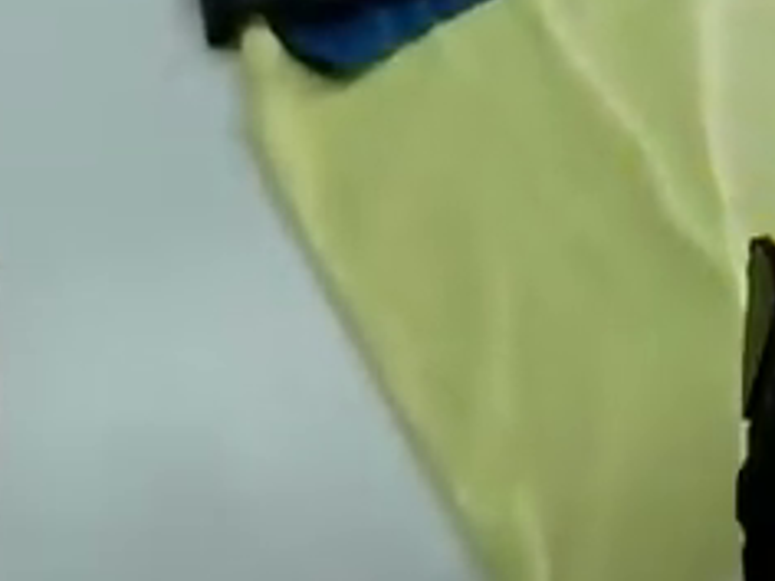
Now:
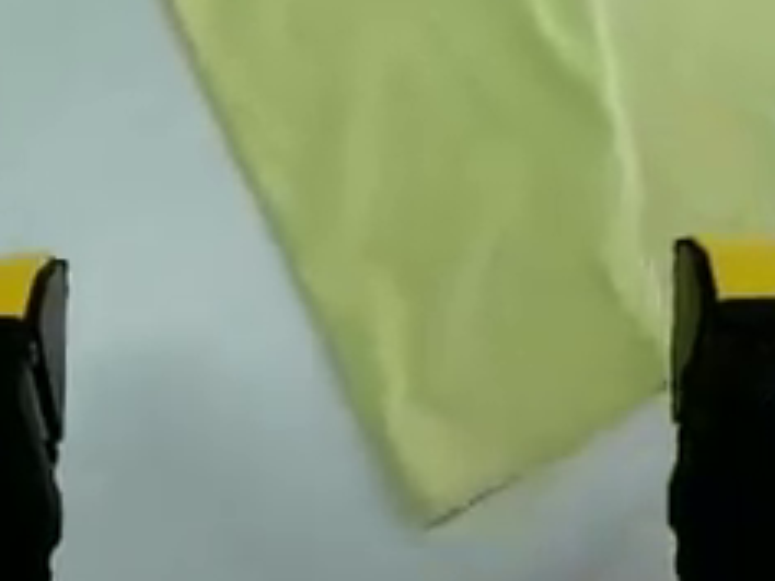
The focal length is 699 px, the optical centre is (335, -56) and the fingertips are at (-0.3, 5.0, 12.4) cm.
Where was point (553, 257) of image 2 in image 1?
[682, 431]
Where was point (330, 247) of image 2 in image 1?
[472, 462]
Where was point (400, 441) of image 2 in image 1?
out of view
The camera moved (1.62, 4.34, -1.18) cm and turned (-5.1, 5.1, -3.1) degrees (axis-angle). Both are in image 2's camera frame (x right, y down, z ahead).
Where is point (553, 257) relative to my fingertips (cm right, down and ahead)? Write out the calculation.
Same point in image 1: (682, 431)
Lens distortion: too large to triangulate
Depth by eye: about 16.5 cm
Right of the camera: about 5.7 cm
Down from the camera: about 8.3 cm
Offset = (right, down, depth) - fingertips = (5.7, 8.3, 16.5) - (-0.3, 5.0, 12.4) = (6.0, 3.3, 4.1) cm
Is that point where the fingertips would close? no
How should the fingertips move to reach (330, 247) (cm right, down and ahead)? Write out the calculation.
Same point in image 1: (472, 462)
Lens distortion: too large to triangulate
Depth by eye: about 16.4 cm
Right of the camera: about -0.1 cm
Down from the camera: about 7.6 cm
Offset = (right, down, depth) - fingertips = (-0.1, 7.6, 16.4) - (-0.3, 5.0, 12.4) = (0.2, 2.6, 4.0) cm
Is that point where the fingertips would close? no
